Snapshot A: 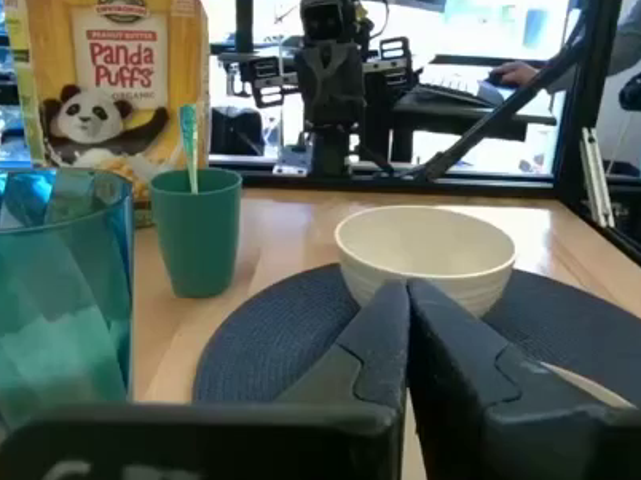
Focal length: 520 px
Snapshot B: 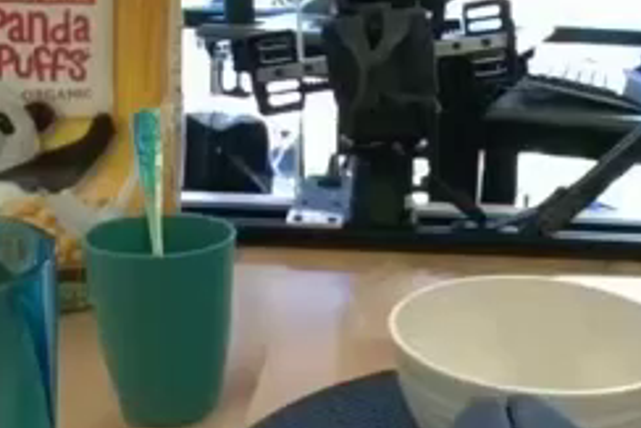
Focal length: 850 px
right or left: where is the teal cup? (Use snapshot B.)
left
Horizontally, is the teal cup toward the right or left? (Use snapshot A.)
left
